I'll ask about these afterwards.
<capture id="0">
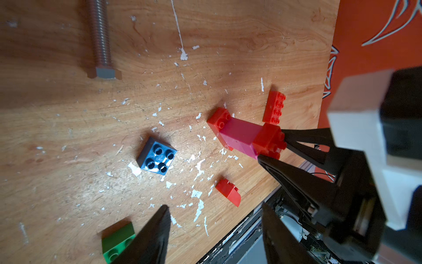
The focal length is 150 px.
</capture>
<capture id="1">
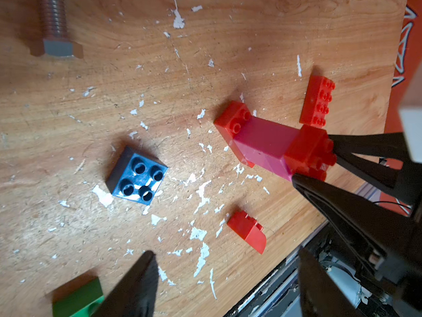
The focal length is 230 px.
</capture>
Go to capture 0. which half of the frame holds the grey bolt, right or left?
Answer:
left
